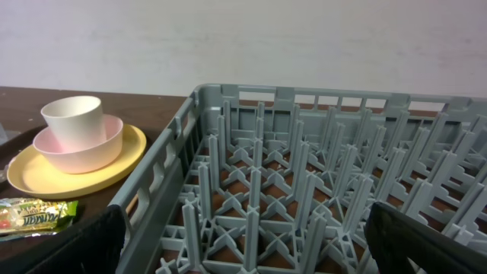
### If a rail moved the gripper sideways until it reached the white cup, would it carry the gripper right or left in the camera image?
Left

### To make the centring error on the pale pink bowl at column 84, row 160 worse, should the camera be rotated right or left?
Right

